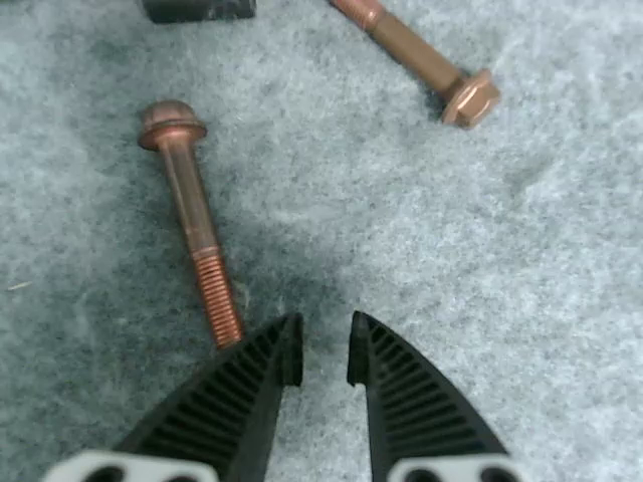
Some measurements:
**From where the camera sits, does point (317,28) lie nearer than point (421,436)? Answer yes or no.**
No

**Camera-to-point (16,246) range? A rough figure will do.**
14 cm

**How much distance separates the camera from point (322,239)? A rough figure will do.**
14 cm

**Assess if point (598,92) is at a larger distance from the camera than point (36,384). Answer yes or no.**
Yes

